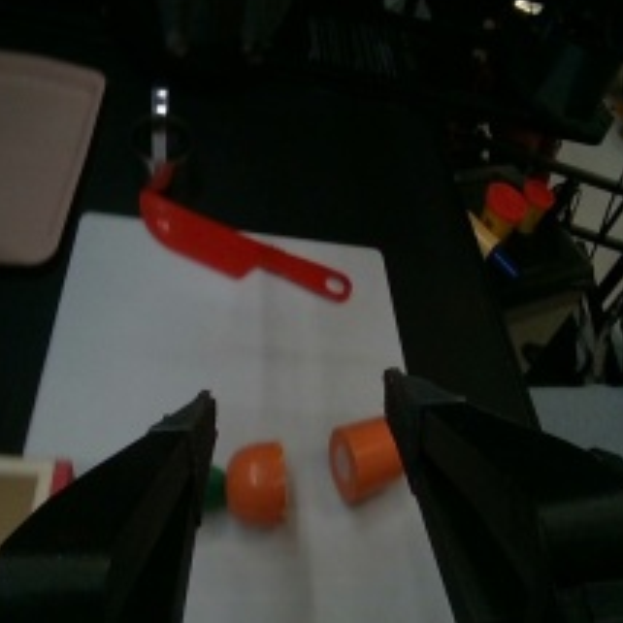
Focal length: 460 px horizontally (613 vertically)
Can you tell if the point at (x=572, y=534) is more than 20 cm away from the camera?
no
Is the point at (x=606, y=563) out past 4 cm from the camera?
yes
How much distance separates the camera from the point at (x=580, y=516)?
7.4 cm
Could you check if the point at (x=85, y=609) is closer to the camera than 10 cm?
yes
